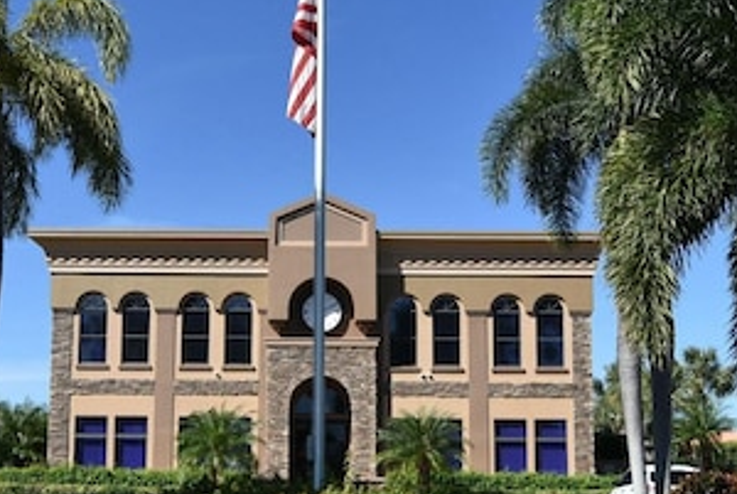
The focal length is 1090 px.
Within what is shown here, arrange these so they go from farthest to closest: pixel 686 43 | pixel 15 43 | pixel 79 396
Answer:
pixel 79 396 > pixel 15 43 > pixel 686 43

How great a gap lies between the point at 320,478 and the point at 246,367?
20.2 metres

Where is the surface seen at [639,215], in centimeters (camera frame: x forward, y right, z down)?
(1198, 291, -32)

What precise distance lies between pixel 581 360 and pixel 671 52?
22987 millimetres

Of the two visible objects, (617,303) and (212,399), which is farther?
(212,399)

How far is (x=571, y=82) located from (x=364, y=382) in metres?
14.1

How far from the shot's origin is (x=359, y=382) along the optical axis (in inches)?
1265

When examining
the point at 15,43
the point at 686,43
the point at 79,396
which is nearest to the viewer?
the point at 686,43

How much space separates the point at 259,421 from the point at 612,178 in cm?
2141

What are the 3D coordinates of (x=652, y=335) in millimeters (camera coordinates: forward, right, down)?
(11806, 3025, 958)

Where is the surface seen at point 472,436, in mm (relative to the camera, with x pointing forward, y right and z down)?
(32950, 3157, 5745)

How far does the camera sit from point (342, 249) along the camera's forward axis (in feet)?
108

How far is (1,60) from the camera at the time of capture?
1752 cm

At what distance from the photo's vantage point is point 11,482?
3046cm

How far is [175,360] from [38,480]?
547 cm

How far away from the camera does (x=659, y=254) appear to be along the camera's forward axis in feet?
39.0

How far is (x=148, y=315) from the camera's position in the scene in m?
33.5

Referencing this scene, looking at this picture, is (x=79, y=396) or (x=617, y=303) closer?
(x=617, y=303)

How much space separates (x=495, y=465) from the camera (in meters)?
32.7

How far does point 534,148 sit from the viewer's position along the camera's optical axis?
20.8 metres

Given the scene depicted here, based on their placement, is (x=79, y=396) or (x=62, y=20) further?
(x=79, y=396)

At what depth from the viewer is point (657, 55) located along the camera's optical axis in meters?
11.2

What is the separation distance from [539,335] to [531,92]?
1429 cm
